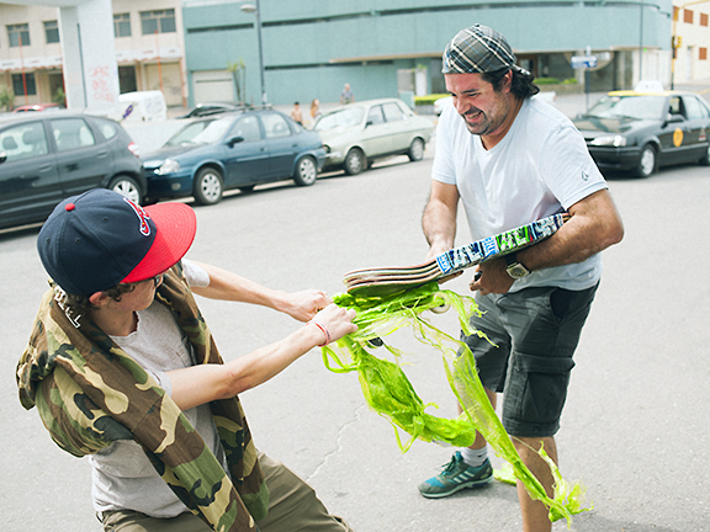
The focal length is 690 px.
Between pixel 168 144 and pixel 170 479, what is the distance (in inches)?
511

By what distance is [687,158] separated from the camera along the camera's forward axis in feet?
49.6

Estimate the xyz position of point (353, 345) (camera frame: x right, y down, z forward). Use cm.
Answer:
(-1, 27, 235)

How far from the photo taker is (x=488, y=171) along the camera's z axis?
286 cm

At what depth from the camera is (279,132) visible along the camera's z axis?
14569mm

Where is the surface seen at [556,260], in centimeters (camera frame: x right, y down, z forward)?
(75, -2, 256)

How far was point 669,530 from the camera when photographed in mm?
2999

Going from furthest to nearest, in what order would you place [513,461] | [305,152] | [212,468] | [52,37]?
[52,37]
[305,152]
[513,461]
[212,468]

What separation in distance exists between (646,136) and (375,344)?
13.3 m

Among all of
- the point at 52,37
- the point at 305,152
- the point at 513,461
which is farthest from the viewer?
the point at 52,37

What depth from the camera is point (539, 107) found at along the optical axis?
2.76m

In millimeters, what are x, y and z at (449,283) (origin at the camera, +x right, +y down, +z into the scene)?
(914, 173, 6678)

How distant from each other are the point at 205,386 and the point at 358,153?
15.3 meters

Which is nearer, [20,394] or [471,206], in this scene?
[20,394]

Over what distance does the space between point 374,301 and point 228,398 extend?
0.62 metres

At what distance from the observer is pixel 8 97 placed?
5402 centimetres

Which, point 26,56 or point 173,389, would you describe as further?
point 26,56

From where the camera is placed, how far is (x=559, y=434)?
12.8 feet

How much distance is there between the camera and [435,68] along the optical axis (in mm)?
51318

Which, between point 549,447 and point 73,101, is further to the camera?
point 73,101

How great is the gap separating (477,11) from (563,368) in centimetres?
5161

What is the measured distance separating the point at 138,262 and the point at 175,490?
62 cm

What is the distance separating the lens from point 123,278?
1809 mm
